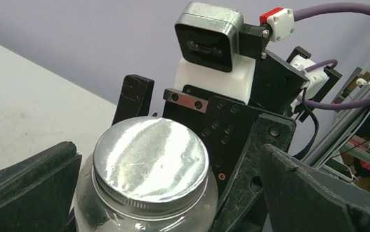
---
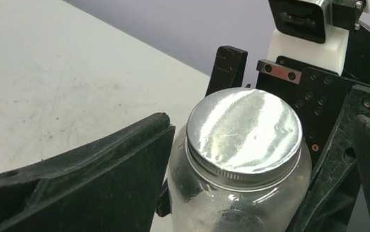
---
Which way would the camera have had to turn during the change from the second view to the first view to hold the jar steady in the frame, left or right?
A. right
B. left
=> B.
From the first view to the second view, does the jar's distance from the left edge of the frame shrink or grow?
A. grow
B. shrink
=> A.
